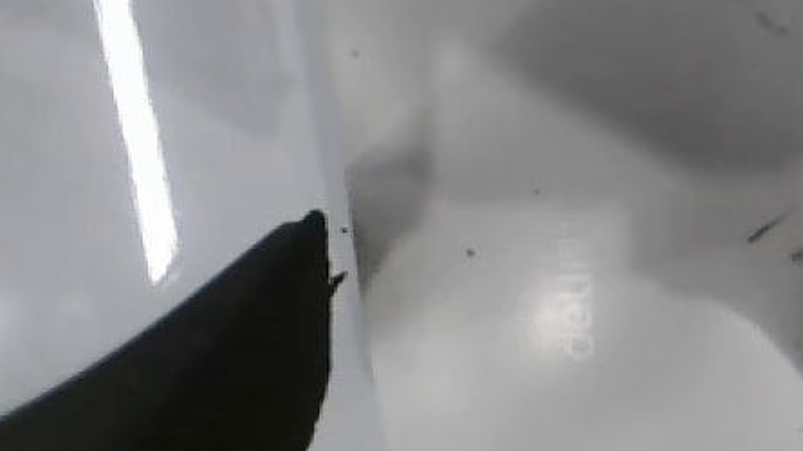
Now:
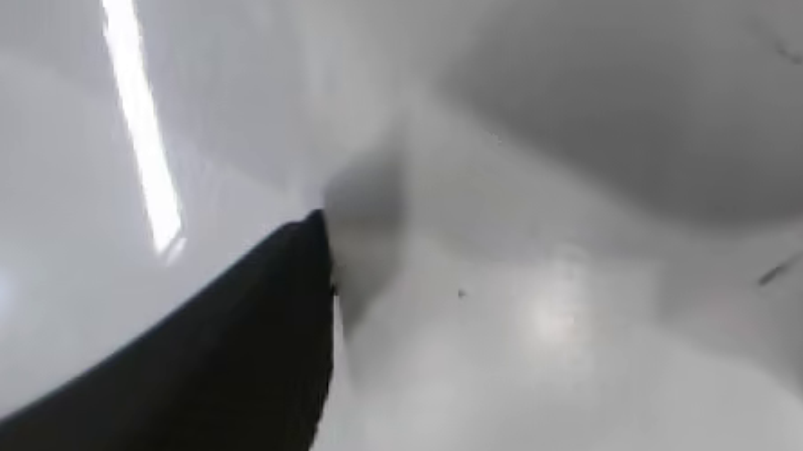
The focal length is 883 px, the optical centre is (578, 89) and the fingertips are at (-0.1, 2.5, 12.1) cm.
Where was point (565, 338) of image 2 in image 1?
[565, 295]
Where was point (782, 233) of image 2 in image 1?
[768, 189]
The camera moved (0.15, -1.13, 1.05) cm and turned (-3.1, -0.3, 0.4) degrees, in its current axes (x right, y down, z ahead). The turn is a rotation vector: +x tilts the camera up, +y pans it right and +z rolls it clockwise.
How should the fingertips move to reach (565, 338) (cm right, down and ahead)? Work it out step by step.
Match in image 1: (565, 295)
Lens distortion: small
Corrected for the turn = (565, 295) rotated by (3.1, 0.3, -0.4) degrees = (571, 245)
Disparity in y = 245 - 338 = -93 px
Pixels from centre = 245 - 89 = 156 px
Depth = (focal length * move down - pixels from centre * move ahead) / disparity = (883 * (-1.13) - 156 * 1.05) / (-93) = (-997.79 - 163.8) / (-93) = -1161.59 / (-93) = 12.5 cm
Right of the camera = (x - centre x) * depth / focal length = (565 - 578) * 12.5 / 883 = -0.2 cm
Down from the camera = (y - centre y) * depth / focal length = (338 - 89) * 12.5 / 883 = 3.5 cm
From the fingertips = (right, down, depth) - fingertips = (-0.2, 3.5, 12.5) - (-0.1, 2.5, 12.1) = (-0.1, 1.0, 0.4) cm
Between the fingers? maybe
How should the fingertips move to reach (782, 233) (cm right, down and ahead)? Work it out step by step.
Match in image 1: (768, 189)
Lens distortion: small
Corrected for the turn = (768, 189) rotated by (3.1, 0.3, -0.4) degrees = (772, 140)
Disparity in y = 140 - 233 = -93 px
Pixels from centre = 140 - 89 = 51 px
Depth = (focal length * move down - pixels from centre * move ahead) / disparity = (883 * (-1.13) - 51 * 1.05) / (-93) = (-997.79 - 53.55) / (-93) = -1051.34 / (-93) = 11.3 cm
Right of the camera = (x - centre x) * depth / focal length = (782 - 578) * 11.3 / 883 = 2.6 cm
Down from the camera = (y - centre y) * depth / focal length = (233 - 89) * 11.3 / 883 = 1.8 cm
From the fingertips = (right, down, depth) - fingertips = (2.6, 1.8, 11.3) - (-0.1, 2.5, 12.1) = (2.7, -0.7, -0.8) cm
Between the fingers? maybe
